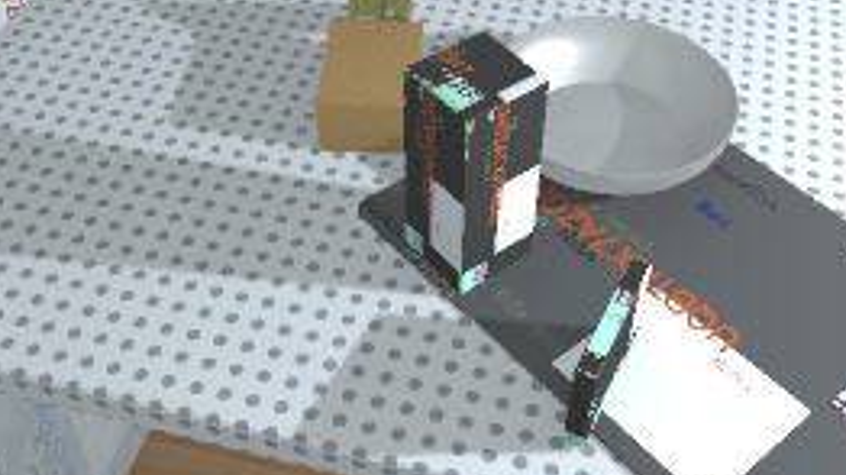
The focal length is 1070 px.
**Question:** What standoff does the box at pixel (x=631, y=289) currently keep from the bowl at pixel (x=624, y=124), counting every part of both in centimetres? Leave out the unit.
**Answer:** 9

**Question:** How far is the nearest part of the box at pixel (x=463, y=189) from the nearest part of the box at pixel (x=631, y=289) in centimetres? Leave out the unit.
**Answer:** 8

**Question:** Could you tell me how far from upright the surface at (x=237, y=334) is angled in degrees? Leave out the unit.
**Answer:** 90

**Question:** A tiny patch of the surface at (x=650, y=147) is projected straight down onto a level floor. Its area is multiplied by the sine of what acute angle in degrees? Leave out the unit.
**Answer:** 90

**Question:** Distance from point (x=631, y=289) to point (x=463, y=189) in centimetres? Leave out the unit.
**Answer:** 11

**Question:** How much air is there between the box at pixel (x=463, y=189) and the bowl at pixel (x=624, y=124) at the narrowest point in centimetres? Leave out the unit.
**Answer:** 3

